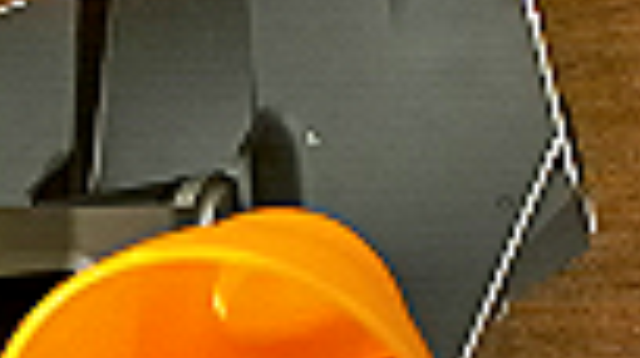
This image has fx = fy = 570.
Checking: how far is the point at (442, 304) from my camera right now? Give it in centimeters. No need to be exact. Number only. 39
Check which of the point at (260, 3) and the point at (40, 285) is farther from the camera. point at (260, 3)
camera to the point at (335, 84) distance pls
Give it in centimeters. No need to be exact. Number only. 45
Can you tell how far the point at (53, 135) is from the camera? Give it in centimeters. No need to be exact. Number only. 55
Tell me how far into the scene the point at (480, 91) sits, measured from the camera. Give it in centimeters. No need to be exact. Number only. 42
From the camera, how far is the point at (210, 91)? Give it in centimeters. No need to be exact. Number only. 53
